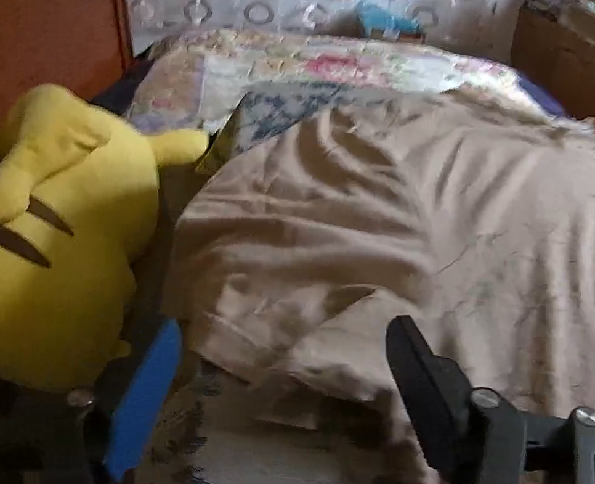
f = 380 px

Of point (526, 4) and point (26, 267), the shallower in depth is point (26, 267).
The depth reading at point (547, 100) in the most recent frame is 46 in.
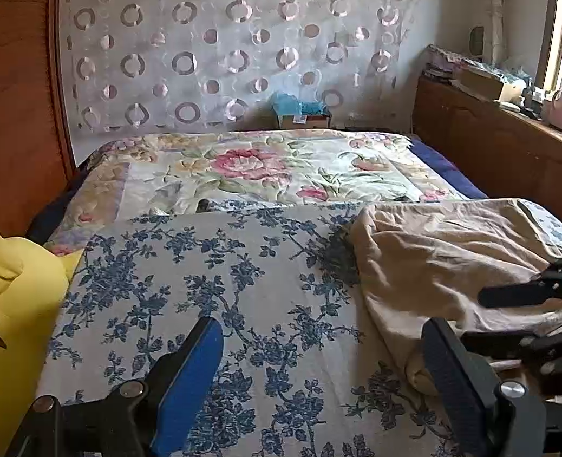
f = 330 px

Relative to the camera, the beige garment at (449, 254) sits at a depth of 11 in.
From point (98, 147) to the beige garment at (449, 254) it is 87 in.
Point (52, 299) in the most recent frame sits 17 in from the camera.
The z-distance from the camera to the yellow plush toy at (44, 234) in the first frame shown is 12 in.
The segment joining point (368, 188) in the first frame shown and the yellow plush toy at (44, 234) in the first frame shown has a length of 12 in.
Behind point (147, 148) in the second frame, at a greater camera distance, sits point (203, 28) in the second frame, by 18 in.
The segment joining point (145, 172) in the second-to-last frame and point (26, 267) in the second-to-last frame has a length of 9 in.
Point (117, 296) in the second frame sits 11 in from the camera.
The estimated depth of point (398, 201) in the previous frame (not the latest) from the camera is 8 in.
